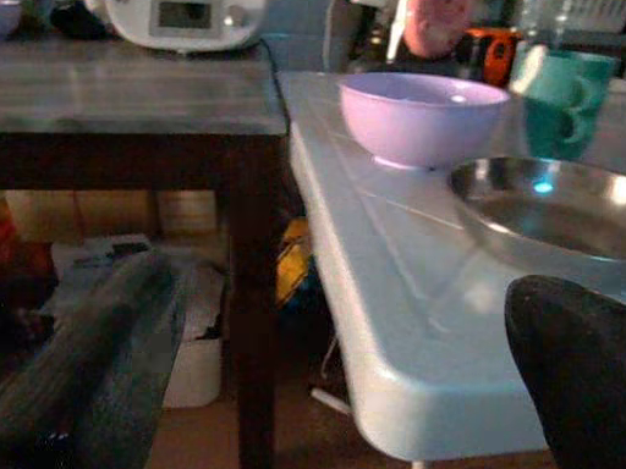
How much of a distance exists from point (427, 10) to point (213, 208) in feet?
2.093

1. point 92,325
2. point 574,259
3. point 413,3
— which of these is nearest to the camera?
point 92,325

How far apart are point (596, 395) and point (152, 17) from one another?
3.110 ft

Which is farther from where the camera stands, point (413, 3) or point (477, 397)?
point (413, 3)

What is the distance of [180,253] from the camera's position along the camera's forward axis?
1.148 meters

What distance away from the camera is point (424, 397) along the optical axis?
0.671 feet

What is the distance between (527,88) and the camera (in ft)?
1.479

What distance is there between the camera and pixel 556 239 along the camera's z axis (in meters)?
0.330

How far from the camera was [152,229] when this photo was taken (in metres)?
1.166

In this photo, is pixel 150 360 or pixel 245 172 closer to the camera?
pixel 150 360

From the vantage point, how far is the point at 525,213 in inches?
14.02

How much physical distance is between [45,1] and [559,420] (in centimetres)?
126.1

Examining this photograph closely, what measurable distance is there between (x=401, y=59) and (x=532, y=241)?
0.688 metres

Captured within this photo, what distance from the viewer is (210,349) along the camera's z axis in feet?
3.414

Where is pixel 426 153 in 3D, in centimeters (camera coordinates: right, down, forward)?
(9.3, -6.6, 41.1)

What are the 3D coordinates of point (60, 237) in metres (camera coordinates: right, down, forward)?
(-0.572, 0.007, 1.133)

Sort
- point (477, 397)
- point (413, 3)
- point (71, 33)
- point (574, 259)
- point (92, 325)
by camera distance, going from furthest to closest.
point (71, 33) → point (413, 3) → point (574, 259) → point (477, 397) → point (92, 325)

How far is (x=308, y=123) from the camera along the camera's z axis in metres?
0.574

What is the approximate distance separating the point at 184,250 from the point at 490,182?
0.898 m

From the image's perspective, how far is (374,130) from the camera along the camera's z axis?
415 millimetres

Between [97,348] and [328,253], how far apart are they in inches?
10.34

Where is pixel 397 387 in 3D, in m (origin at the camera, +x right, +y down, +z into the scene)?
(0.036, 0.065, 0.210)

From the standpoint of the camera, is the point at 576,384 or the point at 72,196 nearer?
the point at 576,384
